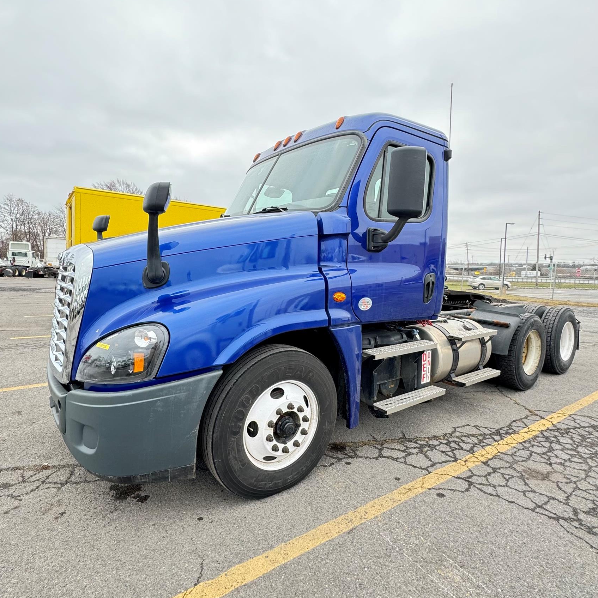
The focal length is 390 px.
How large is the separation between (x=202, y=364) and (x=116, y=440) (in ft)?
1.94

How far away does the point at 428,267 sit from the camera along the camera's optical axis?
11.5ft

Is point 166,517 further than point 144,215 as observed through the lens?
No

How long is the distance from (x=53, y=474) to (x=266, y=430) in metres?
1.64

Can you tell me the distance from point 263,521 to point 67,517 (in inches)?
46.1

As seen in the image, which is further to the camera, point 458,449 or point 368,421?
point 368,421

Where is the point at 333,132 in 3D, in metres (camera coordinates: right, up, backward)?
(0.29, 1.40, -3.25)

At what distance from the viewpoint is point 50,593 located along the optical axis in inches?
72.6

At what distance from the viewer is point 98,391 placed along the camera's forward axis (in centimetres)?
218

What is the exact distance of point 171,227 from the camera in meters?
2.73

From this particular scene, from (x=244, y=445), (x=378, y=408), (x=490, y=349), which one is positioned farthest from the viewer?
(x=490, y=349)

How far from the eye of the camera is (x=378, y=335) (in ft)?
11.3

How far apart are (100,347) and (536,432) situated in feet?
12.4

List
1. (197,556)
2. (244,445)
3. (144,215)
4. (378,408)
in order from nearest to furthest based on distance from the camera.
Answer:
(197,556) < (244,445) < (378,408) < (144,215)

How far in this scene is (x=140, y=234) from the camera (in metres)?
2.59

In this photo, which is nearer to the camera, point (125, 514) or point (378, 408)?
point (125, 514)

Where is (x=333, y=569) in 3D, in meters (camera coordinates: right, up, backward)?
(0.18, -1.36, -2.01)

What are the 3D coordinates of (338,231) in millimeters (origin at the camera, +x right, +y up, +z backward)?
(288, 495, -2855)

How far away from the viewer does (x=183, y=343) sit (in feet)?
7.18

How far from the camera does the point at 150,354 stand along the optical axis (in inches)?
84.4

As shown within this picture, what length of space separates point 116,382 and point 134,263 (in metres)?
0.69

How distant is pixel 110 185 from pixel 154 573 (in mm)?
57618

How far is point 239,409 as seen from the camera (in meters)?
2.40
